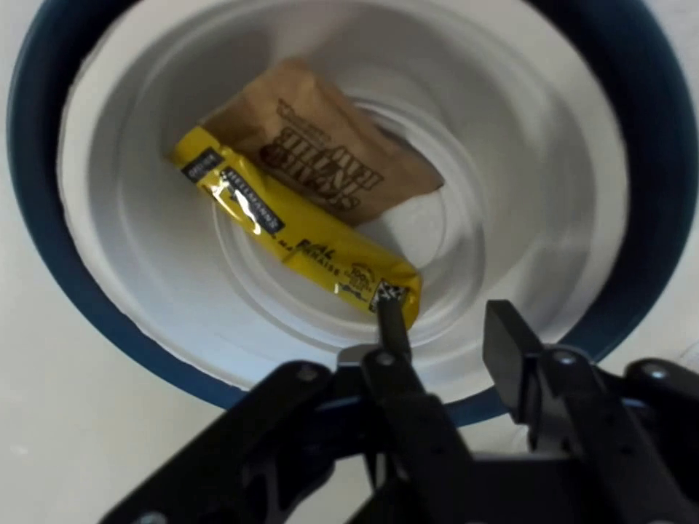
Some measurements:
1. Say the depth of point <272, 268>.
19.7cm
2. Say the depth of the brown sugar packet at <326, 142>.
15.6cm
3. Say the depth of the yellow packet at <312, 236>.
17.4cm
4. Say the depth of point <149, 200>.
17.1cm
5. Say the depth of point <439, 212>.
18.5cm
